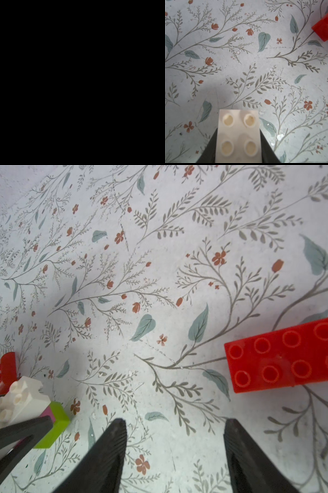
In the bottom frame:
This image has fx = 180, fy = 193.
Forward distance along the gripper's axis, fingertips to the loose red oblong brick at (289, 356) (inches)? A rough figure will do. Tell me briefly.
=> 1 in ahead.
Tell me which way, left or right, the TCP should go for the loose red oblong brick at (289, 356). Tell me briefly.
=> Right, judging by the image.
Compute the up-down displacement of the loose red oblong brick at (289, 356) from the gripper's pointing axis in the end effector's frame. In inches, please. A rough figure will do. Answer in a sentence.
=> The loose red oblong brick at (289, 356) is 1 in up.
